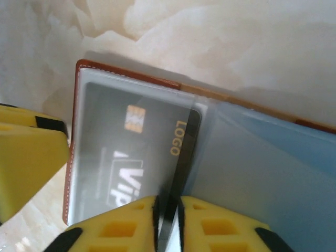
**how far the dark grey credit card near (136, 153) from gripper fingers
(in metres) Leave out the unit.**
0.028

